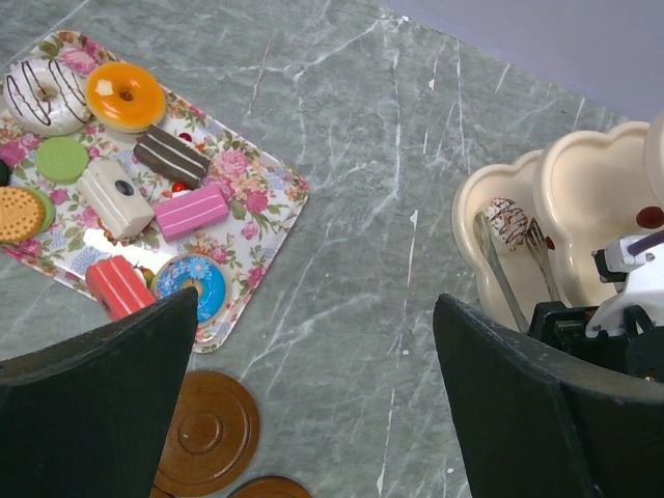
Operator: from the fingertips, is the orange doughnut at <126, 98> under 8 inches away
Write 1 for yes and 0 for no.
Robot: 0
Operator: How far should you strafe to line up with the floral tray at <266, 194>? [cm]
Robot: left by 6.8 centimetres
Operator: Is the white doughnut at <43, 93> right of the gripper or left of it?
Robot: left
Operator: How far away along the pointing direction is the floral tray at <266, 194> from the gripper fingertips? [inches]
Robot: approx. 9.8 inches
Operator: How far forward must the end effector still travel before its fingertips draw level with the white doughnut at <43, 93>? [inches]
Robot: approx. 10.1 inches
